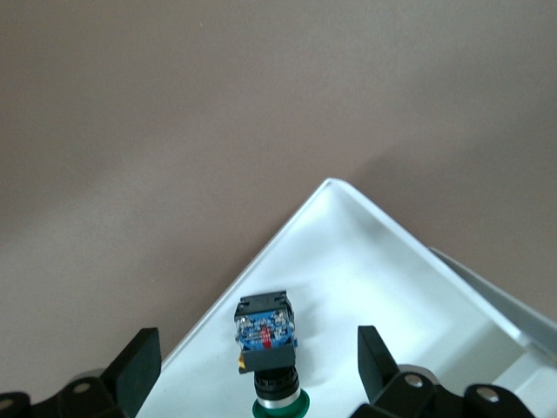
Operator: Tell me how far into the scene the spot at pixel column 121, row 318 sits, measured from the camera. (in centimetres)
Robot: Approximately 32.0 cm
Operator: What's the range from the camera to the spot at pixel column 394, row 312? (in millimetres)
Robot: Approximately 232 mm
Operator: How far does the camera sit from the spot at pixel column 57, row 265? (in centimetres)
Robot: Approximately 31.2 cm
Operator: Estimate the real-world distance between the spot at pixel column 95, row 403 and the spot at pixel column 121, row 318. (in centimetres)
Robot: Approximately 25.0 cm
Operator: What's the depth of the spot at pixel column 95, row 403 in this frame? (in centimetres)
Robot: Approximately 9.6 cm
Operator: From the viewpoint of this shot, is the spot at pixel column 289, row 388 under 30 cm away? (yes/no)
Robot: Yes
